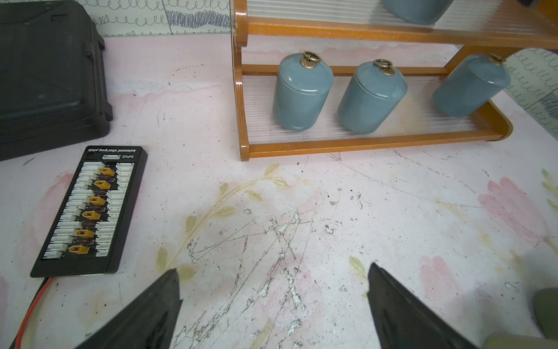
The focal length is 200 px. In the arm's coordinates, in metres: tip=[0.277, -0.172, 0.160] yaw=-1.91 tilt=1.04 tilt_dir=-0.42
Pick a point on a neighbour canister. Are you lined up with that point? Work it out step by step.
Neighbour canister: pixel (423, 12)
Spot straight below the gripper: (258, 292)
Gap right in the picture ≈ 0.168 m
Gap up in the picture ≈ 0.253 m
Picture right, in the arm's axes = (cos(yaw), sin(yaw)) = (cos(-1.91), sin(-1.91)) = (-0.333, -0.943)
Picture up, in the arm's axes = (-sin(yaw), cos(yaw)) = (0.943, -0.333)
Move = gap right × picture right + gap up × picture up = 0.168 × (-0.333, -0.943) + 0.253 × (0.943, -0.333) = (0.183, -0.243) m
New position = tip + move = (0.277, -0.172) + (0.183, -0.243) = (0.460, -0.415) m
Distance to move = √(0.183² + (-0.243)²) = 0.304 m
Lined up (within 0.02 m)? 0.304 ≥ 0.02, so no
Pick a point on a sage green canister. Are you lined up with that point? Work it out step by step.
Sage green canister: pixel (479, 78)
Spot straight below the gripper: (258, 292)
Gap right in the picture ≈ 0.339 m
Gap up in the picture ≈ 0.277 m
Picture right, in the arm's axes = (cos(yaw), sin(yaw)) = (cos(-1.91), sin(-1.91)) = (-0.333, -0.943)
Picture up, in the arm's axes = (-sin(yaw), cos(yaw)) = (0.943, -0.333)
Move = gap right × picture right + gap up × picture up = 0.339 × (-0.333, -0.943) + 0.277 × (0.943, -0.333) = (0.148, -0.412) m
New position = tip + move = (0.277, -0.172) + (0.148, -0.412) = (0.425, -0.584) m
Distance to move = √(0.148² + (-0.412)²) = 0.438 m
Lined up (within 0.02 m)? 0.438 ≥ 0.02, so no
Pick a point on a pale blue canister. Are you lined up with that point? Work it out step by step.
Pale blue canister: pixel (305, 75)
Spot straight below the gripper: (258, 292)
Gap right in the picture ≈ 0.042 m
Gap up in the picture ≈ 0.214 m
Picture right, in the arm's axes = (cos(yaw), sin(yaw)) = (cos(-1.91), sin(-1.91)) = (-0.333, -0.943)
Picture up, in the arm's axes = (-sin(yaw), cos(yaw)) = (0.943, -0.333)
Move = gap right × picture right + gap up × picture up = 0.042 × (-0.333, -0.943) + 0.214 × (0.943, -0.333) = (0.188, -0.111) m
New position = tip + move = (0.277, -0.172) + (0.188, -0.111) = (0.465, -0.283) m
Distance to move = √(0.188² + (-0.111)²) = 0.218 m
Lined up (within 0.02 m)? 0.218 ≥ 0.02, so no
